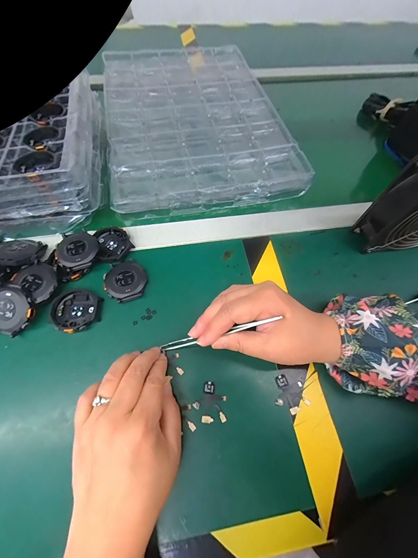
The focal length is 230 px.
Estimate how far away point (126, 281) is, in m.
0.27
